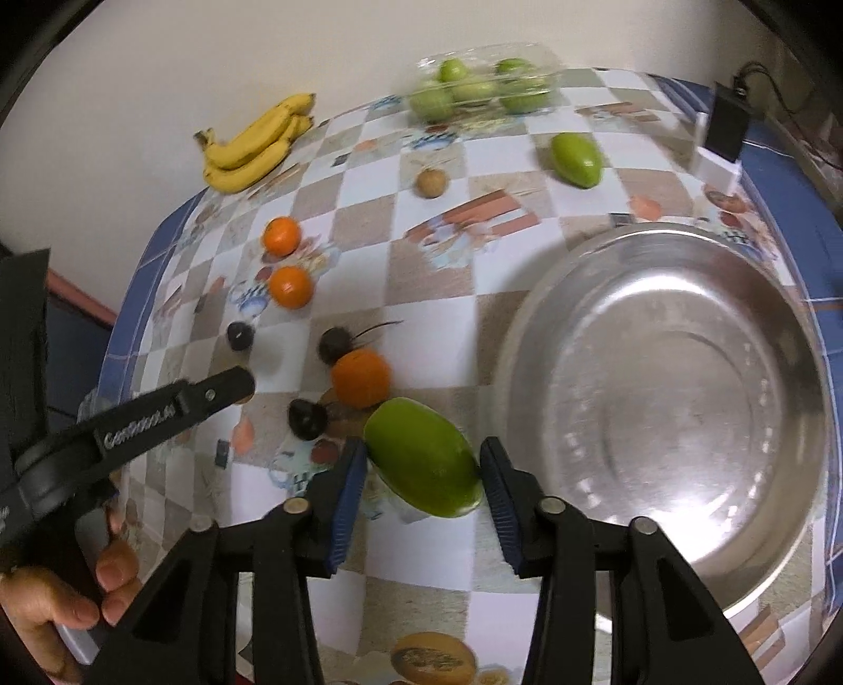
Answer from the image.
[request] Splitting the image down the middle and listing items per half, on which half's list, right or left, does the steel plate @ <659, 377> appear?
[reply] right
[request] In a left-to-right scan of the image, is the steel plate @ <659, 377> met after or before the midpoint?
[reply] after
